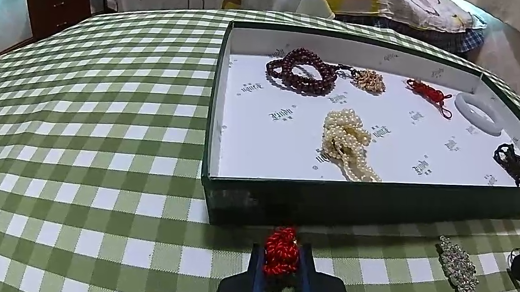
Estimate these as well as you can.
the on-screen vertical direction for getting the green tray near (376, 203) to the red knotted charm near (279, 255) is down
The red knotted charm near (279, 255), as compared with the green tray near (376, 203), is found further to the left in the image.
